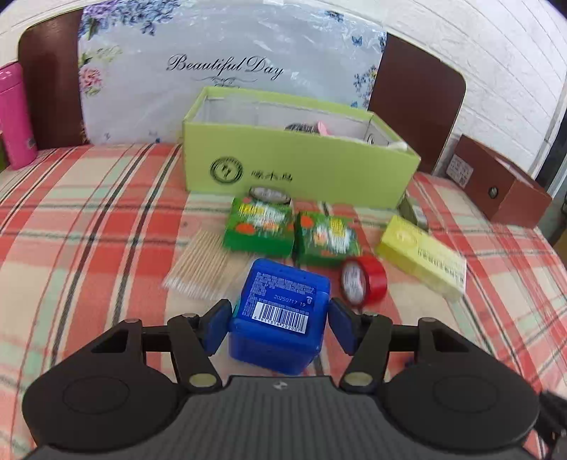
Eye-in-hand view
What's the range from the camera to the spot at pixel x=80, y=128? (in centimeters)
32.6 centimeters
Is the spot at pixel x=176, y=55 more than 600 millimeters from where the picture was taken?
No
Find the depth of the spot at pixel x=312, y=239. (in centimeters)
24.2 centimeters
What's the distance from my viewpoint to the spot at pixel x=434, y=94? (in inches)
14.7 inches
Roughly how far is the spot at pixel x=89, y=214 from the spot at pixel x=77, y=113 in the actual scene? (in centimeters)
23.8 centimeters
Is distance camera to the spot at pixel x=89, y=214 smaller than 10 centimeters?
No
